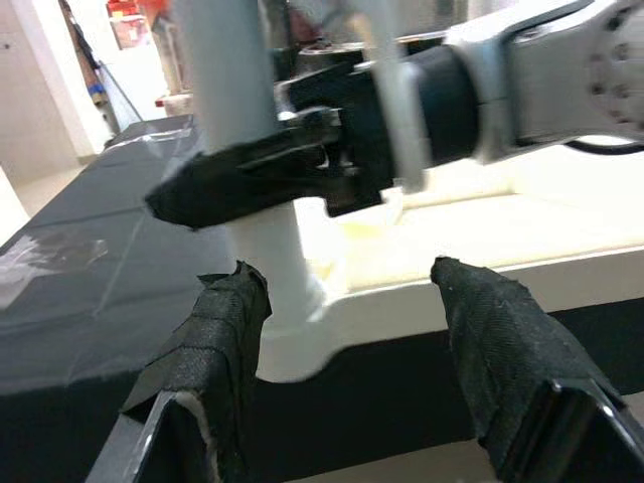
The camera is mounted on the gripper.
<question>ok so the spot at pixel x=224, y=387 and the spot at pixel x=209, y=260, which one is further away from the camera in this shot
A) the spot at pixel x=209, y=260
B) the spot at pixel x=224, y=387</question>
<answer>A) the spot at pixel x=209, y=260</answer>
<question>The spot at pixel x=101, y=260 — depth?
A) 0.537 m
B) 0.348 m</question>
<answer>B) 0.348 m</answer>
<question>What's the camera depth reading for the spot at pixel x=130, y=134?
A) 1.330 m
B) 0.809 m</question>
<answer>B) 0.809 m</answer>
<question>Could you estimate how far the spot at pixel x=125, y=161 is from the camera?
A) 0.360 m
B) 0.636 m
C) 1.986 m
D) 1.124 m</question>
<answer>B) 0.636 m</answer>
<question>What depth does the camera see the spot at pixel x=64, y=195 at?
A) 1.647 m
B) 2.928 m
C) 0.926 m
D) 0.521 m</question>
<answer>D) 0.521 m</answer>
